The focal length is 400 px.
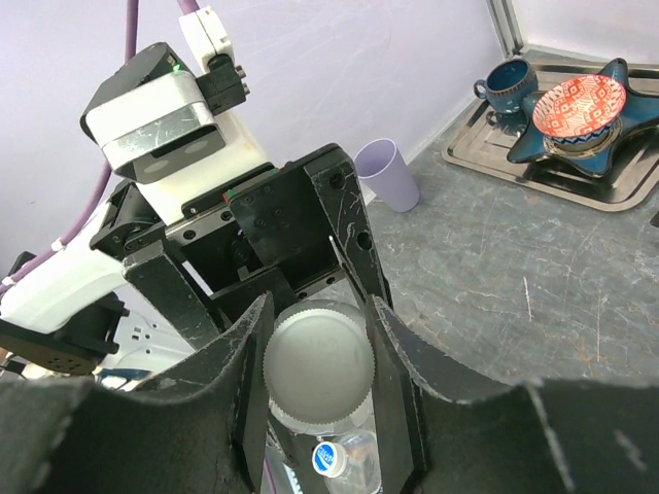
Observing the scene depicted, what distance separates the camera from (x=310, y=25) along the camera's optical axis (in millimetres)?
671

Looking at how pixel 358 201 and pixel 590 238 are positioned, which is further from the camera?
pixel 590 238

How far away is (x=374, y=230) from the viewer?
31.06 inches

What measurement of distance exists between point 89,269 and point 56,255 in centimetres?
4.3

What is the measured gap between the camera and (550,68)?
747mm

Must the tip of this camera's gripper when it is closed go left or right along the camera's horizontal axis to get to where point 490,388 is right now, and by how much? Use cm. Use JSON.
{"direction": "right", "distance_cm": 3.0}

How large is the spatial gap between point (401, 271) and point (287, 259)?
0.51 m

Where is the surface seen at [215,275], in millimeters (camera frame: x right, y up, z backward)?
(-60, -15, -217)

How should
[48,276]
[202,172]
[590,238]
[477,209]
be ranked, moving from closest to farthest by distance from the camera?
1. [202,172]
2. [48,276]
3. [590,238]
4. [477,209]

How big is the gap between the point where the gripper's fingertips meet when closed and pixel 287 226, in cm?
6.6

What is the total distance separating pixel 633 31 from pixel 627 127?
189mm

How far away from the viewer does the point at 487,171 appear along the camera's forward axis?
70.0 centimetres

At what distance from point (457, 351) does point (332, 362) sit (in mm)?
505

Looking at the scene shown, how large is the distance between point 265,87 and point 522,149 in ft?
1.45

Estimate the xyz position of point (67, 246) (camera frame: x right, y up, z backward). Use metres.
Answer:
(-0.224, 0.001, -0.344)

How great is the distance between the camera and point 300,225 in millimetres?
207

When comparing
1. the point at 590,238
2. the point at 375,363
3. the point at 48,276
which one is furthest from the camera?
the point at 590,238

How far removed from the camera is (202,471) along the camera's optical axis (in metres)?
0.06

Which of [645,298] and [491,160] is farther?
[491,160]

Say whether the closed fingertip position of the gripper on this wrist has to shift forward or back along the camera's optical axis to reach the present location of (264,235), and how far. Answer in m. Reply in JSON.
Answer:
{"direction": "forward", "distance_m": 0.053}

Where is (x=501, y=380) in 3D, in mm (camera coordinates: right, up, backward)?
(228, -173, -522)

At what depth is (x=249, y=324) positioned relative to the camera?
11.1cm

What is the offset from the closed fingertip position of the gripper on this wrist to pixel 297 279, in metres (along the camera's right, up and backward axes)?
(-0.015, 0.003, -0.080)

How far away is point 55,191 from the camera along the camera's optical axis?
643mm

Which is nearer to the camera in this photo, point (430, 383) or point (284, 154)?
point (430, 383)

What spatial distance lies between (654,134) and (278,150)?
59.4cm

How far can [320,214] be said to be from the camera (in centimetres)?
20.7
